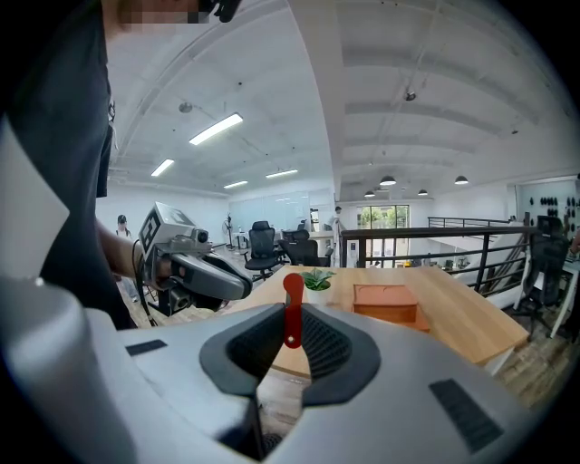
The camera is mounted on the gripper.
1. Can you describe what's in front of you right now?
I see a bright white office with a wooden table ahead, a red object at my gripper's fingers, and a person on the left holding another gripper-like device.
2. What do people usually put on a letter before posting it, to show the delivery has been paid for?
A postage stamp
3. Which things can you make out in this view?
A red object, a potted plant, an orange box, a wooden table, office chairs, black railings, ceiling lights and a person.
4. Less than 0.3 m between the lens and the box located at x=390, y=304?
no
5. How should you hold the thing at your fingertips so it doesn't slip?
With a steady, gentle grip
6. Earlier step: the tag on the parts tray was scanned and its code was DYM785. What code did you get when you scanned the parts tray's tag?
DYM785
7. Guess how far the point at x=217, y=277 is from the lens. Reply in plain English.
I'd say 0.14 m.
